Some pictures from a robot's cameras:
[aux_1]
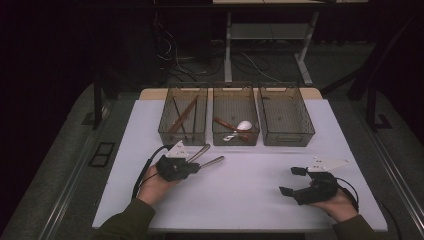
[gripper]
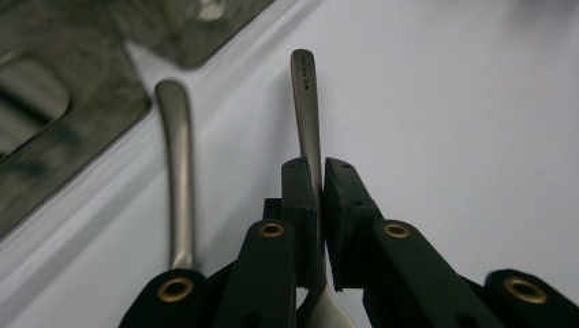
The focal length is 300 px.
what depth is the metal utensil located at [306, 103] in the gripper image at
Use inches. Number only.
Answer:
5.7
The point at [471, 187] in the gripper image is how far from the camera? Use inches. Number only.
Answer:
6.1
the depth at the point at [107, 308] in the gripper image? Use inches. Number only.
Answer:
4.7
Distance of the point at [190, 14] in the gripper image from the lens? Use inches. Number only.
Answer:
6.2
